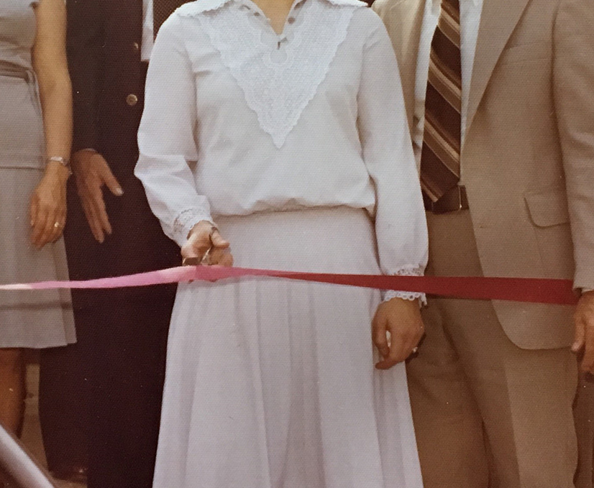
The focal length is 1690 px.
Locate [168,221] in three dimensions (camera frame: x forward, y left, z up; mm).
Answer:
(2714, 206, 37)

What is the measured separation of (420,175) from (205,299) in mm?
426

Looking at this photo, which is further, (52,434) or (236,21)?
(52,434)

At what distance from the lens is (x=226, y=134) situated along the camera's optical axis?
107 inches

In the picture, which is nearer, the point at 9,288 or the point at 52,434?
the point at 9,288

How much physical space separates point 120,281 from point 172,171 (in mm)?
196

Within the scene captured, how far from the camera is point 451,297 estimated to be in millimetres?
2790

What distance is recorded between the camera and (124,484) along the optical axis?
9.99 ft

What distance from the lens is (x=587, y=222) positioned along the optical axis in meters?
2.76

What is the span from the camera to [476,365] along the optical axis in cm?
279

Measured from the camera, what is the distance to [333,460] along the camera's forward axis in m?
2.67

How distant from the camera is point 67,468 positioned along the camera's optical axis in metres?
3.28

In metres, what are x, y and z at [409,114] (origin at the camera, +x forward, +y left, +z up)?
(2.85, -0.19, 0.22)

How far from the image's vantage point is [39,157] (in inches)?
122

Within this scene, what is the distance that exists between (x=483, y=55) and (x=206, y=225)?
0.55m

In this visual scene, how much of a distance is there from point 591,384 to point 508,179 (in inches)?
21.3

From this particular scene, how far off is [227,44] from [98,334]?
648mm

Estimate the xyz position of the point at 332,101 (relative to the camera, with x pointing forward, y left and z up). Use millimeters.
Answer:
(2752, -58, 231)

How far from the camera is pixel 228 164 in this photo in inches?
107

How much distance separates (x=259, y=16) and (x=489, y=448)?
0.80 meters
